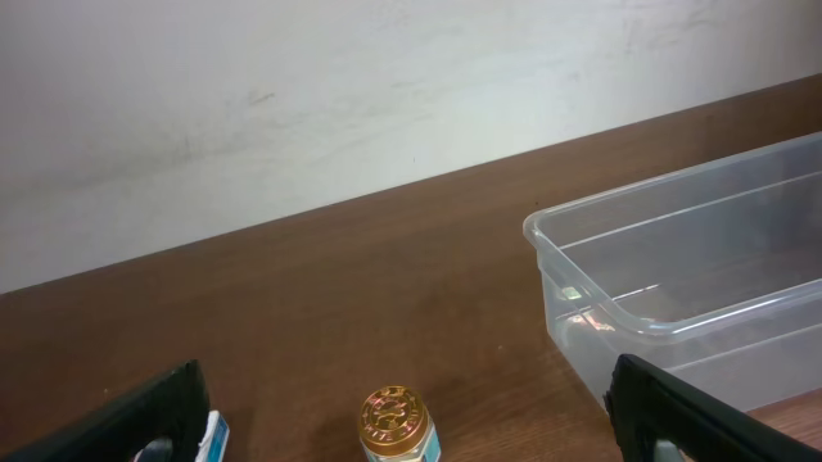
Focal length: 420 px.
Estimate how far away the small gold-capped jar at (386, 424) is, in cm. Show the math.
Physical span ≈ 4.1 cm
Edges: (358, 424), (433, 424)
Span in the image = 433 − 358 = 75 px
Depth = focal length × physical span / span in the image = 420 × 4.1 / 75 = 23.0 cm
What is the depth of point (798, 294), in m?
0.20
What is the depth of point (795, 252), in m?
0.35
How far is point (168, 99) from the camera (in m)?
0.52
